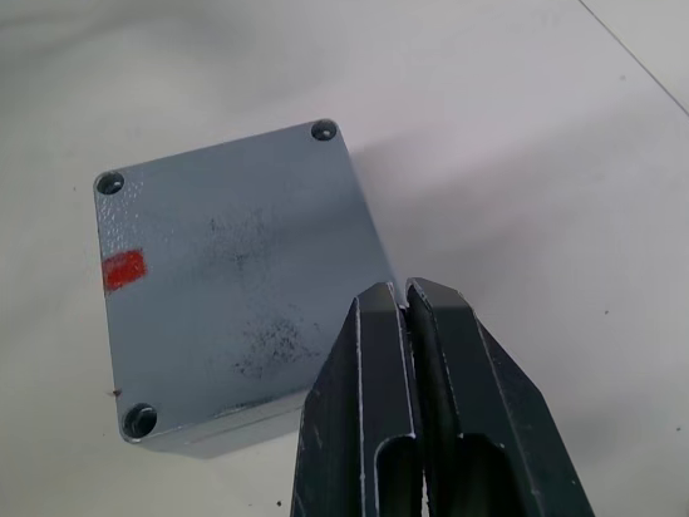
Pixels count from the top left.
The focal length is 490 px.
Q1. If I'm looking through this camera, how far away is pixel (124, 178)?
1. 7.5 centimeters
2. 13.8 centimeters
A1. 2

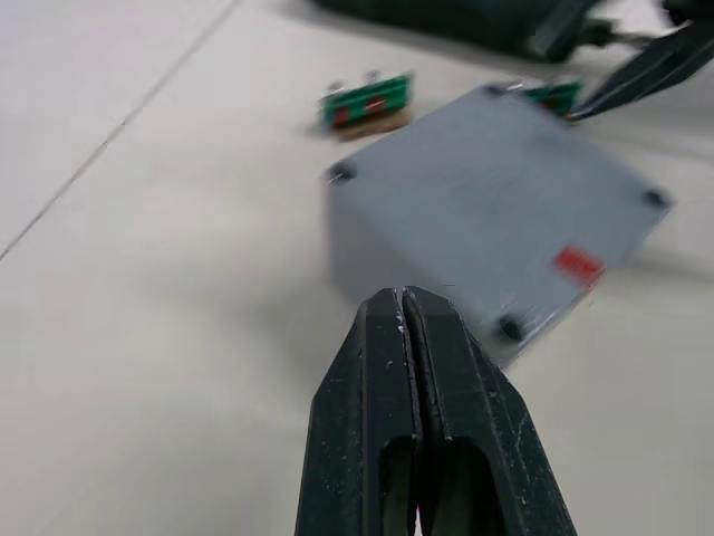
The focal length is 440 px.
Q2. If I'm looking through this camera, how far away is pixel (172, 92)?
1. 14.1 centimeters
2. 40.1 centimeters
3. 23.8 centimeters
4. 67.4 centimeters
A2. 3

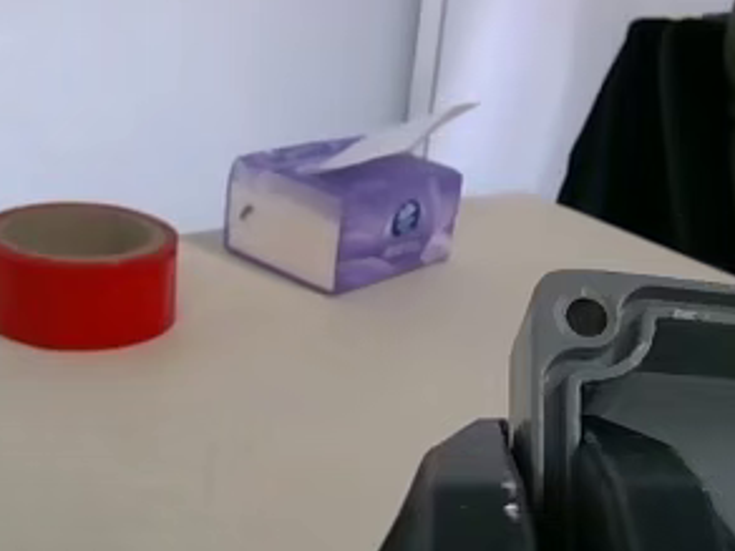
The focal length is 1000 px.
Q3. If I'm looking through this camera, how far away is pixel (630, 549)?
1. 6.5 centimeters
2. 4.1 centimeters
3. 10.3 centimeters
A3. 1

